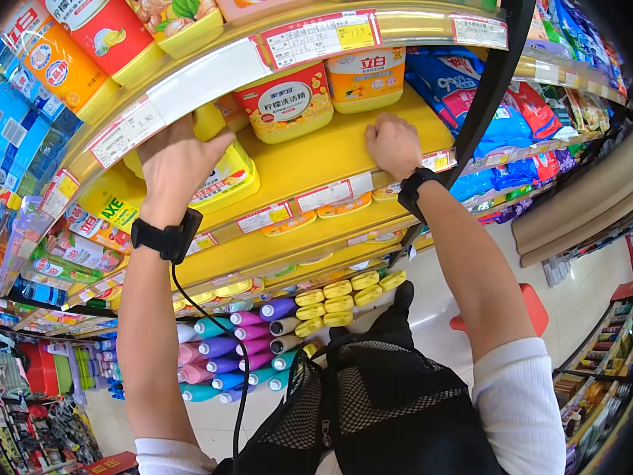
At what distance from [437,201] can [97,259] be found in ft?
2.04

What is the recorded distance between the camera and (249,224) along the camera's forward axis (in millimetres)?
402

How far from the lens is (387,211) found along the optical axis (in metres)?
0.73

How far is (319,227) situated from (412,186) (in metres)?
0.37

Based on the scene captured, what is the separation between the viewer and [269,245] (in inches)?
25.81

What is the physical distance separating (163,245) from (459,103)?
1.740ft

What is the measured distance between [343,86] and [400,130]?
0.12 metres

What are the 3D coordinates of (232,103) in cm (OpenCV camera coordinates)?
(-15.7, -25.9, 39.5)

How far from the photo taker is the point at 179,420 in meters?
0.19

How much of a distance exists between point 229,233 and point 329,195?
185mm

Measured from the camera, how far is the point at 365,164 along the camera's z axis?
1.240 feet

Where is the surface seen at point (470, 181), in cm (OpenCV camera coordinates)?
(46.1, -16.8, 60.4)

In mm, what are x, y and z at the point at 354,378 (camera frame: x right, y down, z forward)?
(58, 201, 305)

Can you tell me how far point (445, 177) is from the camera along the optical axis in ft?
1.39

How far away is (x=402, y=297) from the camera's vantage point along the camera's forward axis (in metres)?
1.30

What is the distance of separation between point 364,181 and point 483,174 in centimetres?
50.3

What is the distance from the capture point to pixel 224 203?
375 mm

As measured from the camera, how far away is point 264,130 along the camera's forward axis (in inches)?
14.99
